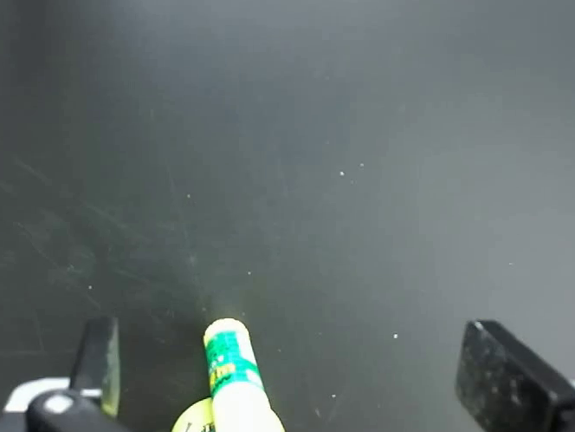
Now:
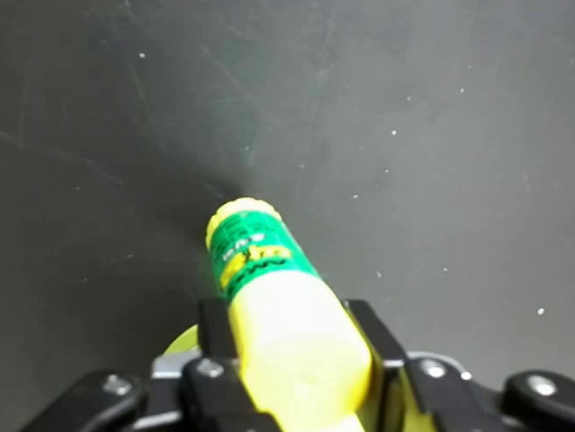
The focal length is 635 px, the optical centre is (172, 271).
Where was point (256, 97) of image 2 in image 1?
[161, 285]
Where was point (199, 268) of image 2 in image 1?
[170, 383]
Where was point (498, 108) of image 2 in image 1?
[304, 238]
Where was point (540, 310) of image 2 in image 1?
[394, 336]
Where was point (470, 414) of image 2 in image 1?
on the gripper
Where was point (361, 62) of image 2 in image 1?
[211, 246]
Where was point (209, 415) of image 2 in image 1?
on the gripper
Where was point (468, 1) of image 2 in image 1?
[257, 194]
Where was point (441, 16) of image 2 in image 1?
[245, 207]
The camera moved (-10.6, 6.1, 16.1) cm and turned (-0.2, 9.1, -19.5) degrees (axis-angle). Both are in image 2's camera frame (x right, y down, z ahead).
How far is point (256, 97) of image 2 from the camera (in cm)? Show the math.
Same point in image 1: (161, 285)
Lens distortion: small
With the camera's turn undone = (161, 285) rotated by (0.2, -9.1, 19.5) degrees = (57, 261)
Parallax in x = 57 − 256 = -199 px
Pixels from centre = 57 − 172 = -115 px
Depth = (focal length × move right − pixels from centre × move ahead) / parallax = (635 × (-10.6) − (-115) × 16.1) / (-199) = (-6731 − (-1851.5)) / (-199) = -4879.5 / (-199) = 24.5 cm
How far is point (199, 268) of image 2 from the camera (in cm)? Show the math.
Same point in image 1: (170, 383)
Lens distortion: small
With the camera's turn undone = (170, 383) rotated by (0.2, -9.1, 19.5) degrees = (32, 358)
Parallax in x = 32 − 199 = -167 px
Pixels from centre = 32 − 172 = -140 px
Depth = (focal length × move right − pixels from centre × move ahead) / parallax = (635 × (-10.6) − (-140) × 16.1) / (-167) = (-6731 − (-2254)) / (-167) = -4477 / (-167) = 26.8 cm
